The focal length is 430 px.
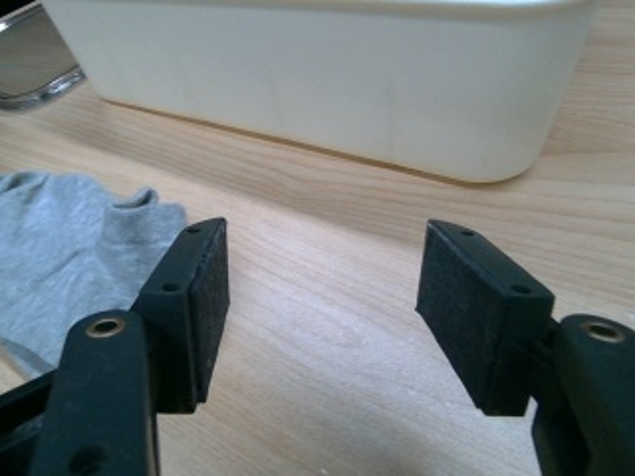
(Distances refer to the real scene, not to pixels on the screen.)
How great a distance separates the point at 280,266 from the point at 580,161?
0.136m

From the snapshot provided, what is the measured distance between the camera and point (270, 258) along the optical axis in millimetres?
175

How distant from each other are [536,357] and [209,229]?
0.223 feet

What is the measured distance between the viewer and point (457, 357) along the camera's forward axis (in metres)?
0.090

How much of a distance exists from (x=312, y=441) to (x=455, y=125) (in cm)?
12.2

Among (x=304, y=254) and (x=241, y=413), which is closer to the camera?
(x=241, y=413)

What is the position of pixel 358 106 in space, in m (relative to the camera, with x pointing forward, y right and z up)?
(0.182, 0.017, 0.055)

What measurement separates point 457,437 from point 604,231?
0.323 feet

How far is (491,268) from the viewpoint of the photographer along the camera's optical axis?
8.1 cm

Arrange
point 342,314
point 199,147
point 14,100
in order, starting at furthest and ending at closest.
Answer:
point 14,100 > point 199,147 > point 342,314

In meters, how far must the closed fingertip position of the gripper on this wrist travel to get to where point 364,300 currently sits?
0.050

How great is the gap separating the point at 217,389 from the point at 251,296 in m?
0.037

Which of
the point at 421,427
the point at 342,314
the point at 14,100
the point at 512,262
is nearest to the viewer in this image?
the point at 512,262

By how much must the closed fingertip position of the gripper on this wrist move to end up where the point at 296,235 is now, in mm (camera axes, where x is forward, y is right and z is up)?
(69, -10, 8)

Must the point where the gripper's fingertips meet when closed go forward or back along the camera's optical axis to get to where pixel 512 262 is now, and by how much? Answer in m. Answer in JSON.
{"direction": "back", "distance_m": 0.029}

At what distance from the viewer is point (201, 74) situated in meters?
0.214

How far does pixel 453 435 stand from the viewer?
0.124m

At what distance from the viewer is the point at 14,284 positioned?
0.169 metres

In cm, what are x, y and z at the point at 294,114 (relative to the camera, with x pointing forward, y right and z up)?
(20.4, -1.1, 5.9)

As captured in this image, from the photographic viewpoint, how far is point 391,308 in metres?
0.154

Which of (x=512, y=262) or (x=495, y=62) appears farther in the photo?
(x=495, y=62)

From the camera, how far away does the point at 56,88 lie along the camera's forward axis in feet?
0.999

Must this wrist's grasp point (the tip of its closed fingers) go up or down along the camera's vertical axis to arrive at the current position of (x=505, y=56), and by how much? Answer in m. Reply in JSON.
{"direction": "up", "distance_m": 0.064}

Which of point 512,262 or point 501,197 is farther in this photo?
point 501,197

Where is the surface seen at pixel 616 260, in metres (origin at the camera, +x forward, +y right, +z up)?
(0.157, 0.104, -0.008)

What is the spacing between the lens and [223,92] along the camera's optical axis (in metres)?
0.216

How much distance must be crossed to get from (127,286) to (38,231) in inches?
2.68
